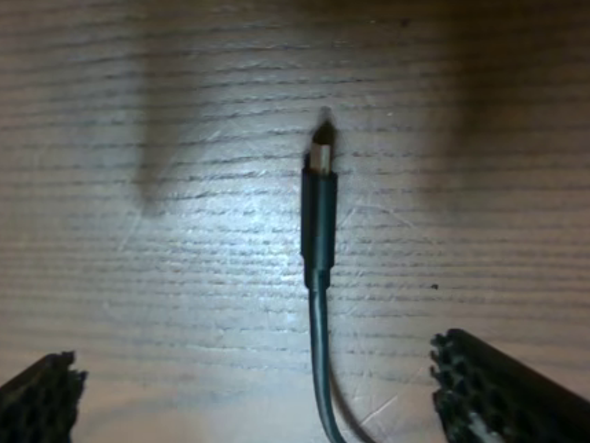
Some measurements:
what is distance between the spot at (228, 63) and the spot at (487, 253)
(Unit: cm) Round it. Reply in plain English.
Somewhere around 8 cm.
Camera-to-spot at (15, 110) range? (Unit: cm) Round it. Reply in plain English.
Somewhere near 10 cm.
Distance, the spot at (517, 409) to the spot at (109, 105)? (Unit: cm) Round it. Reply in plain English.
Somewhere around 10 cm.
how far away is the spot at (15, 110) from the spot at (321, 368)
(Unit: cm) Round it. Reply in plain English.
11 cm
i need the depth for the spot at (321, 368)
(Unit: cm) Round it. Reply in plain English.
Depth: 14 cm.
